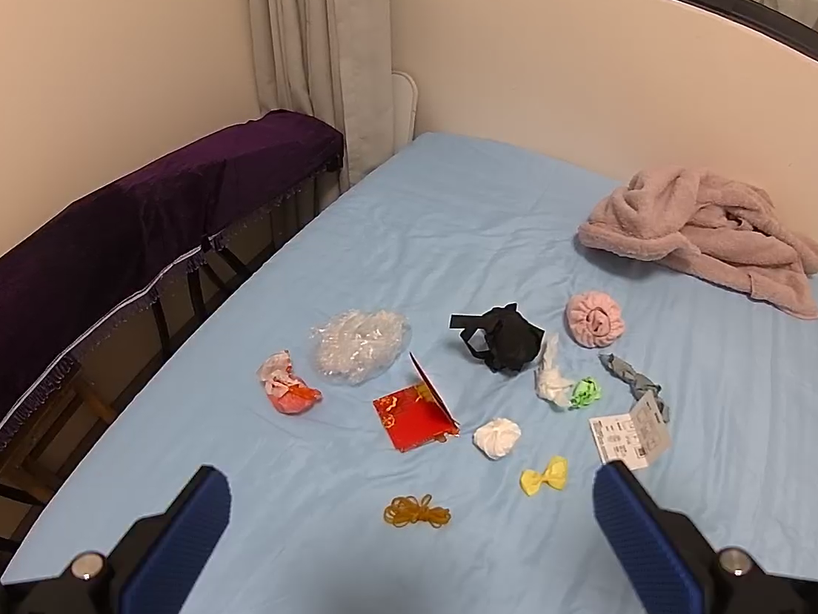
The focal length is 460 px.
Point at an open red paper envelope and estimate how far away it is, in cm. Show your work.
Location: (416, 418)
Opposite edges: (383, 425), (437, 392)
Apparent size = √((437 - 383)² + (425 - 392)²) = 63 px
True size ≈ 8.6 cm
Depth = focal length · true size / apparent size = 460 · 8.6 / 63 = 62.8 cm
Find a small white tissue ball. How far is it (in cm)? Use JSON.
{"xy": [498, 437], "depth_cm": 56.2}
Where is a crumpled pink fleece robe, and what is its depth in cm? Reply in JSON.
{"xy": [709, 235], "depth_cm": 74.3}
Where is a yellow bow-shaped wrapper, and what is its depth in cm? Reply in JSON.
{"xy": [544, 476], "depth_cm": 53.9}
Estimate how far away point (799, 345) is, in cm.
64.9
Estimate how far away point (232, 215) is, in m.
0.893
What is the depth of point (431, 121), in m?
1.155
